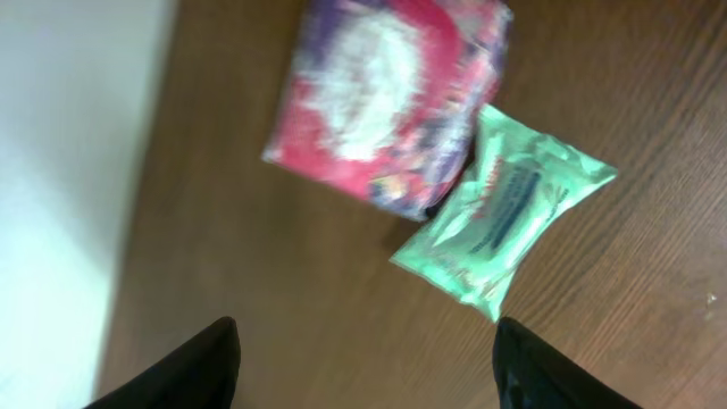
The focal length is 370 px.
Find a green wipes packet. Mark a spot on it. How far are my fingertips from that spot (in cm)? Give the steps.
Where the fingertips would meet: pixel (359, 338), depth ~ 9.5 cm
Green wipes packet: pixel (531, 176), depth ~ 22.0 cm
Forward = object depth - fingertip depth = 22.0 - 9.5 = 12.5 cm
Right of the fingertips ~ 10.2 cm
Down from the fingertips ~ -5.1 cm
Straight-line distance = sqrt(forward**2 + right**2 + down**2) = sqrt(12.5**2 + 10.2**2 + (-5.1)**2) = 16.9 cm
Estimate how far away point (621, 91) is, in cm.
22.2
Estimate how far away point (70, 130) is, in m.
0.34
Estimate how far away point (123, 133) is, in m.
0.38
